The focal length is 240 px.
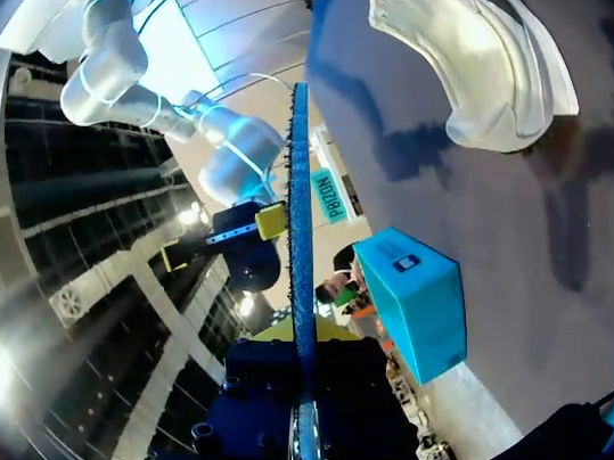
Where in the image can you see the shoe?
(447, 24)

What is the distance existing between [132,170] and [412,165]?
6.287 meters

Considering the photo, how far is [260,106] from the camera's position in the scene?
1.886 meters

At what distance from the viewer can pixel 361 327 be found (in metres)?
3.432

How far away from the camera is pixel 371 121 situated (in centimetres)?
50.4

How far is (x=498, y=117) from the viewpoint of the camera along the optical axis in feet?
0.301

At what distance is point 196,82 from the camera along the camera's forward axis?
1475 mm

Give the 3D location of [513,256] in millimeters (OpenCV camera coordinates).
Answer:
(269, 38, 228)

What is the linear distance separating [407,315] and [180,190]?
7.132 metres

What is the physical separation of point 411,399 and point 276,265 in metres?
8.550

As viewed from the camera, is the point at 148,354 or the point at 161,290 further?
the point at 161,290

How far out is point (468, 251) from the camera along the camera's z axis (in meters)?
0.340

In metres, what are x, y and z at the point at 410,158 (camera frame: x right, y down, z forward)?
(0.199, -0.135, 0.417)

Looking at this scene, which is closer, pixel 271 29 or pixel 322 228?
pixel 271 29

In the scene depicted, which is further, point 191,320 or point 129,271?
point 191,320

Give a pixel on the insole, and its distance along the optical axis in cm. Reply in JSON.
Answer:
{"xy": [300, 230], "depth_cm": 8.0}

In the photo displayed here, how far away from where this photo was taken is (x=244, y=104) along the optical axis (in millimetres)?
1854

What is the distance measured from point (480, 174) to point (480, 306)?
260 mm

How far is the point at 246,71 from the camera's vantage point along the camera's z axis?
176.7 centimetres
